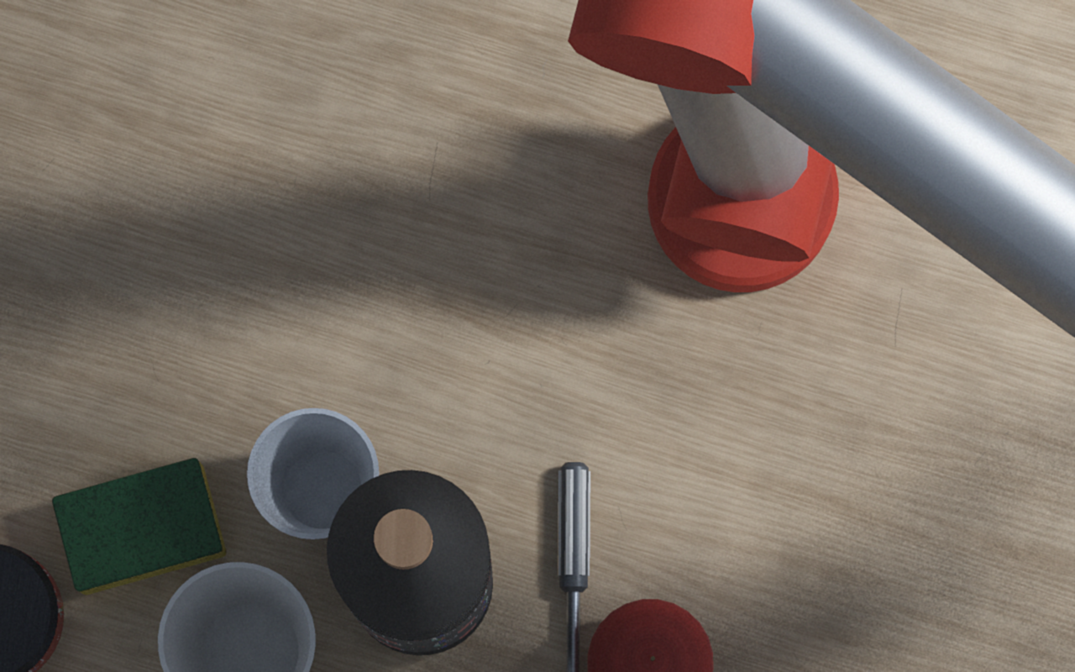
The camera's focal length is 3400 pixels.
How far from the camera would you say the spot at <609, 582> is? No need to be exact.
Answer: 2.1 meters.
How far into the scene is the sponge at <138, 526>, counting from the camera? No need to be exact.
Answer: 2.0 meters.
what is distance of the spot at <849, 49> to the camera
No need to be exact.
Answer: 1.6 meters.
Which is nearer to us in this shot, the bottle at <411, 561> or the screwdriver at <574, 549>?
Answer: The bottle.
